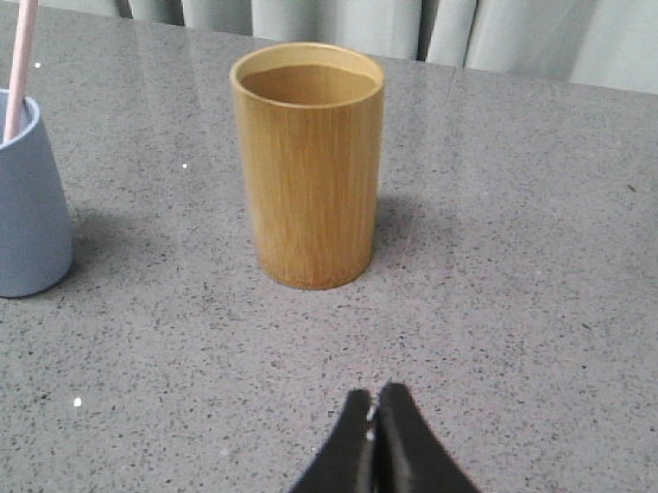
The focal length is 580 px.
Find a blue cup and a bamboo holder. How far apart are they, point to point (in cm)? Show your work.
Blue cup: pixel (36, 226), depth ≈ 33.0 cm
Bamboo holder: pixel (280, 113), depth ≈ 29.0 cm
Difference across the image ≈ 15.2 cm
Depth difference = 33.0 - 29.0 = 4.0 cm
Distance = √(difference across the image² + depth difference²) = √(15.2² + 4.0²) = 15.7 cm
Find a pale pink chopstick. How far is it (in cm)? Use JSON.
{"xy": [25, 20], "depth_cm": 30.5}
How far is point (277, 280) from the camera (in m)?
0.38
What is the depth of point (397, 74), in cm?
61.8
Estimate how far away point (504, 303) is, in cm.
37.9
